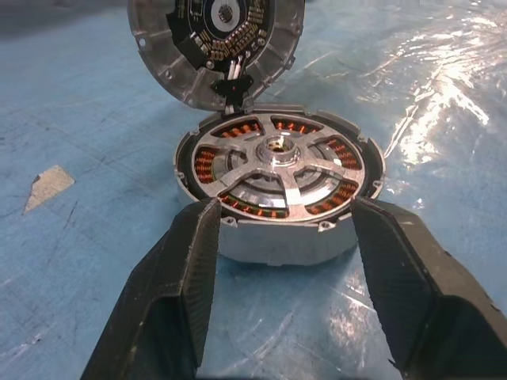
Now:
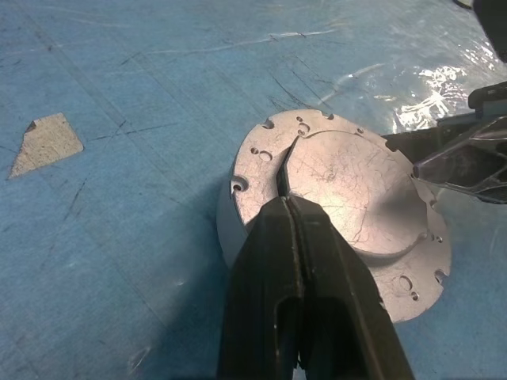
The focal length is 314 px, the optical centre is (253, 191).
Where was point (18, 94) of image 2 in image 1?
[27, 162]
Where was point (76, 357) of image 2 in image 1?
[76, 312]
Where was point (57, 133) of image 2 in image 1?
[55, 177]
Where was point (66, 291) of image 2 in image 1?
[67, 272]
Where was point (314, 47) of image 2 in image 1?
hidden
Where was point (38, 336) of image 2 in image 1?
[48, 304]
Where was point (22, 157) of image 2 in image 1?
[32, 198]
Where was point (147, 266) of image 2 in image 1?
[129, 244]
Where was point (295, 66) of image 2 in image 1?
hidden
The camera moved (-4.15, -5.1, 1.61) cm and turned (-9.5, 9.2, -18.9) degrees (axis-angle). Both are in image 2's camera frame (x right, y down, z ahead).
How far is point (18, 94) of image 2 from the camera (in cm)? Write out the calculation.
In image 1: (27, 162)
Lens distortion: small
Without the rotation = (27, 162) rotated by (9.5, -9.2, 18.9) degrees = (-39, 3)
Parallax in y = 3 - 94 = -91 px
Pixels from centre = 3 - 191 = -188 px
Depth = (focal length * move down - pixels from centre * move ahead) / parallax = (314 * (-5.1) - (-188) * 1.61) / (-91) = (-1601.4 - (-302.68)) / (-91) = -1298.72 / (-91) = 14.3 cm
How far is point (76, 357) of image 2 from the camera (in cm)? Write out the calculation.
In image 1: (76, 312)
Lens distortion: small
Without the rotation = (76, 312) rotated by (9.5, -9.2, 18.9) degrees = (-14, 190)
Parallax in y = 190 - 357 = -167 px
Pixels from centre = 190 - 191 = -1 px
Depth = (focal length * move down - pixels from centre * move ahead) / parallax = (314 * (-5.1) - (-1) * 1.61) / (-167) = (-1601.4 - (-1.61)) / (-167) = -1599.79 / (-167) = 9.6 cm
